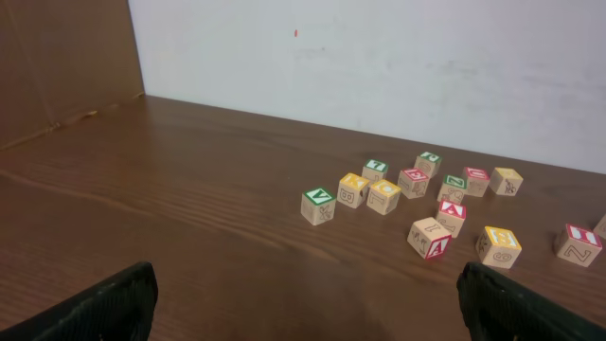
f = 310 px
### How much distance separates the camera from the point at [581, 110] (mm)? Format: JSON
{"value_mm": 506}

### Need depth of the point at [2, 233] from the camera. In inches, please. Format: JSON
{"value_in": 12.5}

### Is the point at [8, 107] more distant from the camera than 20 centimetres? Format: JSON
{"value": true}

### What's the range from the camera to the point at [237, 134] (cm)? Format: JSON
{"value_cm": 56.0}

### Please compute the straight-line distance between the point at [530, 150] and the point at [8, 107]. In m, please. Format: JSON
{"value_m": 0.859}

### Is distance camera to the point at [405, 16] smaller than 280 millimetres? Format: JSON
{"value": false}

